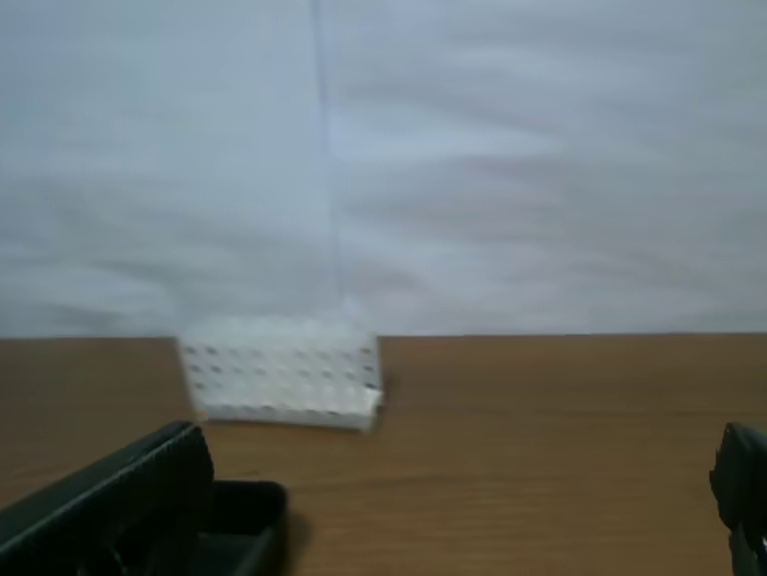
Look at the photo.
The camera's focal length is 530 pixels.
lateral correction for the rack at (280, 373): left
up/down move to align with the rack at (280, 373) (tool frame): down 8.8 inches
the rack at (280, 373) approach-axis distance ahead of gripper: 12.5 inches
